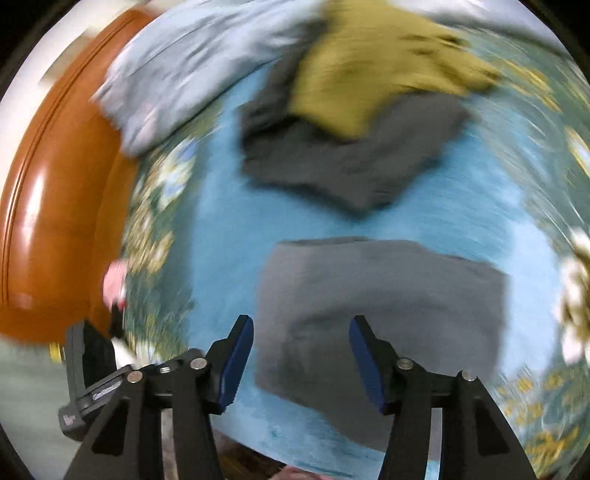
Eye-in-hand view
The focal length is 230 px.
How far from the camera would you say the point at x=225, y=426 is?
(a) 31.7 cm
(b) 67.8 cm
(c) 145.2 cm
(a)
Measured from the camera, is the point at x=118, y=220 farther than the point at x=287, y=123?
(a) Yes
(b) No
(a)
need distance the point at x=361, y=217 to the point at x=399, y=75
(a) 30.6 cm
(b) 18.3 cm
(b)
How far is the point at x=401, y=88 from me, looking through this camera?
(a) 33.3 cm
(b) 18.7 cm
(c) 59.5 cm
(b)
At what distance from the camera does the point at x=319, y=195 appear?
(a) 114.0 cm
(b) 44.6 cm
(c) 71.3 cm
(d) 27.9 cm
(d)
